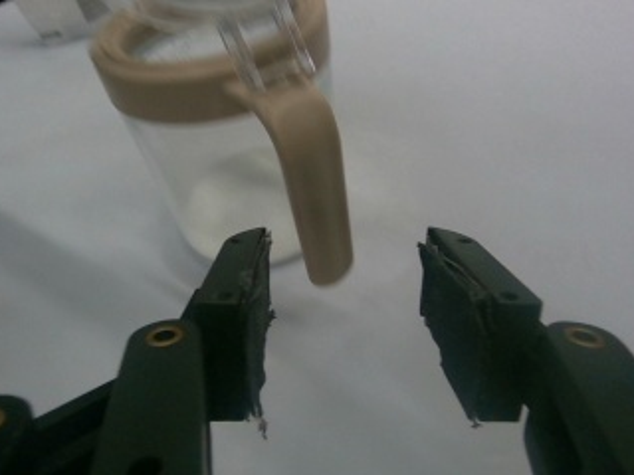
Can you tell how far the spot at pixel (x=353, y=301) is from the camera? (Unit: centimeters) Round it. 18
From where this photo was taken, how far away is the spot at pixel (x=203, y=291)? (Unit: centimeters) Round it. 8
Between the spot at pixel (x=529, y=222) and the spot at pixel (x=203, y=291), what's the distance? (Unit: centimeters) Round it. 16
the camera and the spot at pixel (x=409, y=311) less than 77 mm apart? No.
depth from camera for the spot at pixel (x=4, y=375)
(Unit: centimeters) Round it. 17
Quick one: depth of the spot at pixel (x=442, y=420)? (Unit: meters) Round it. 0.14
